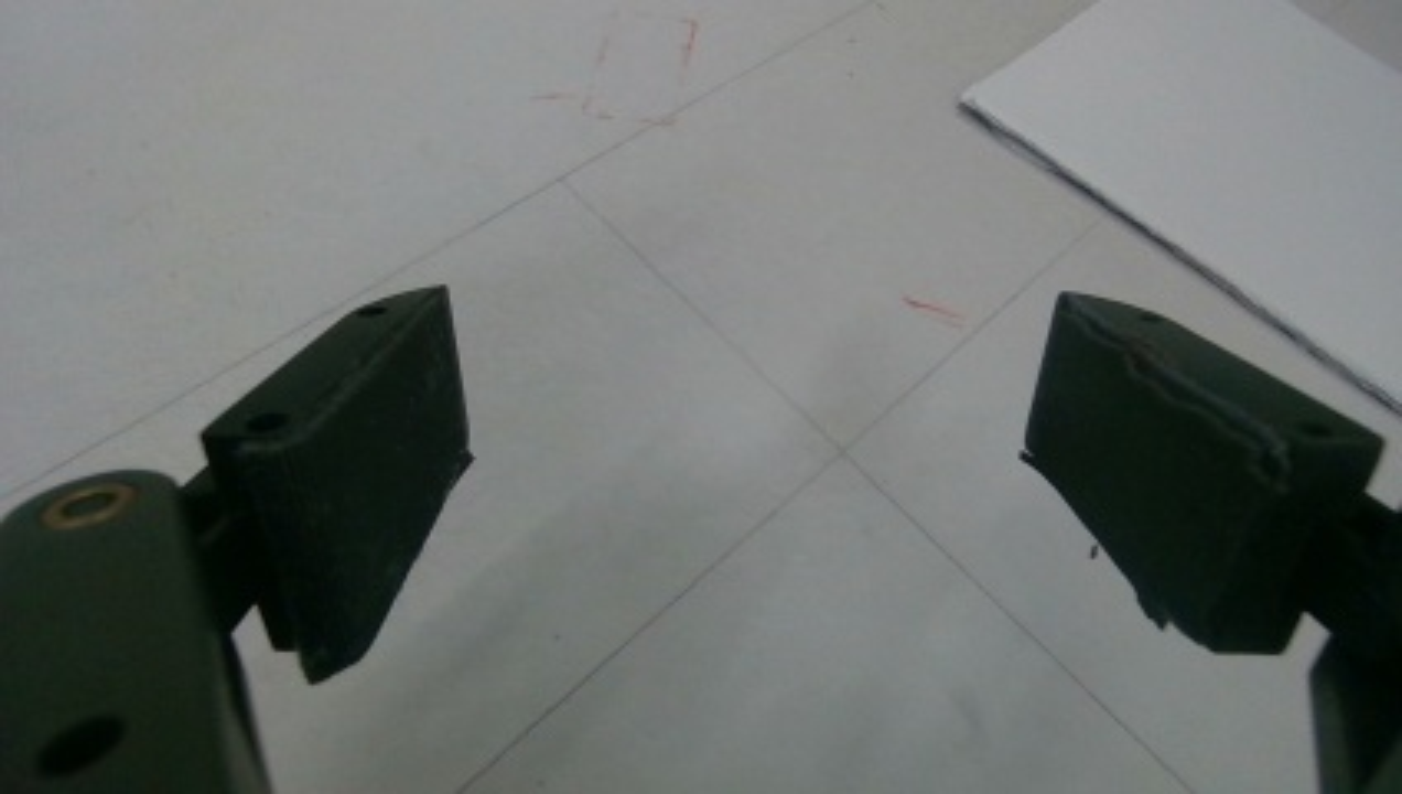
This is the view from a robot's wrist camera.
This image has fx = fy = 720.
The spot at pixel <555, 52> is 0.0 cm above the table.
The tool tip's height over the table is 3.6 cm.
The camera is 12.9 cm above the table.
